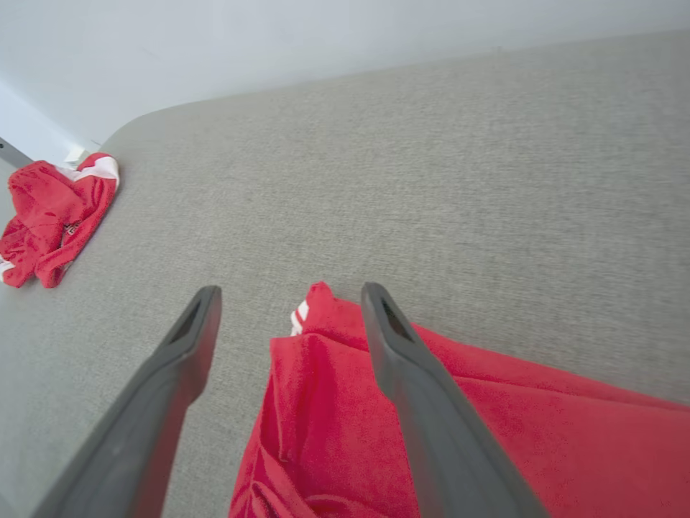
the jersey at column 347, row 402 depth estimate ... 15.5 cm.
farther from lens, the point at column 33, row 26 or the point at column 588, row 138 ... The point at column 33, row 26.
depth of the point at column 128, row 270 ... 30.1 cm.
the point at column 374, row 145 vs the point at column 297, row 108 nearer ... The point at column 374, row 145.
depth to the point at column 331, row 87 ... 34.6 cm.
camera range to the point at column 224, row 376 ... 21.4 cm.
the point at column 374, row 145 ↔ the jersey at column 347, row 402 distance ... 19.1 cm.
